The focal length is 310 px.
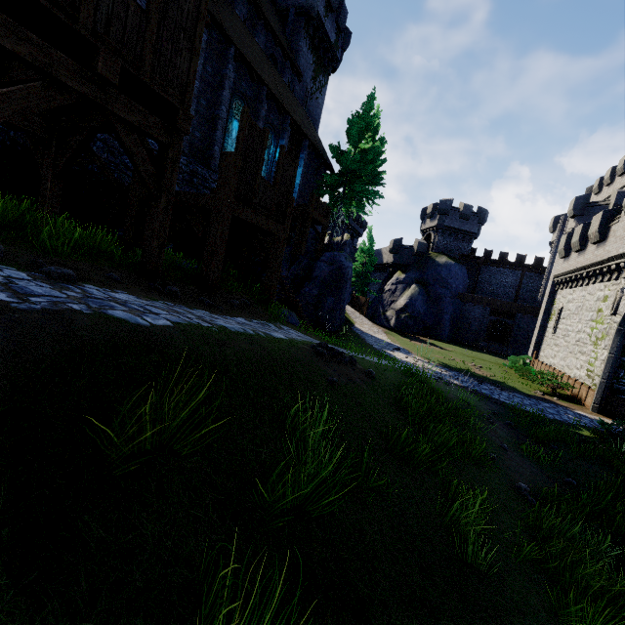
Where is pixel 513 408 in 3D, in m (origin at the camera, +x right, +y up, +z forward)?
(8.32, -3.99, 12.96)

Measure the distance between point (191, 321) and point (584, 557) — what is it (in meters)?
6.72

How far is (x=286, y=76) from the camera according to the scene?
966 inches

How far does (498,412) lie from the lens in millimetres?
11766

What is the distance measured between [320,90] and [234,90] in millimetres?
17556

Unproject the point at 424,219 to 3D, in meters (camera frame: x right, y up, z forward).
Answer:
(16.22, 13.53, 45.34)

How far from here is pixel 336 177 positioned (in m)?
23.7

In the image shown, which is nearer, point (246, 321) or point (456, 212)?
point (246, 321)

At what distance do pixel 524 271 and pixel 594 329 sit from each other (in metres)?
25.1

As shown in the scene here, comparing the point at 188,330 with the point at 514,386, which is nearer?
the point at 188,330

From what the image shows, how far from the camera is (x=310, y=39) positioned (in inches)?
1046

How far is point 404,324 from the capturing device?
36031mm

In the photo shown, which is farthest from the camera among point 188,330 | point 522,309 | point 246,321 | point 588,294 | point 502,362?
point 522,309

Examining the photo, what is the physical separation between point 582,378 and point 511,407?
29.6 ft

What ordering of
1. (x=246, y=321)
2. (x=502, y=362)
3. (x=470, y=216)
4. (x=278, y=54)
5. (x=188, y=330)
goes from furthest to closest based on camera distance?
(x=470, y=216) → (x=502, y=362) → (x=278, y=54) → (x=246, y=321) → (x=188, y=330)

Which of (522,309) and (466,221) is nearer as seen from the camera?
(522,309)

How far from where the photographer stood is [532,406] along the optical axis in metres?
14.6

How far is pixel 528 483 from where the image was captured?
6.87m

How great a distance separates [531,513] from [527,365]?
937 inches

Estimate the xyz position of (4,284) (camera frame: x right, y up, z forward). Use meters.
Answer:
(-2.72, 0.25, 2.75)

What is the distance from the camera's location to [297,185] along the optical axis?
2375cm

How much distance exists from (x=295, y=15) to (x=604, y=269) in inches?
1172

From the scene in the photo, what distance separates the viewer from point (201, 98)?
14695 mm
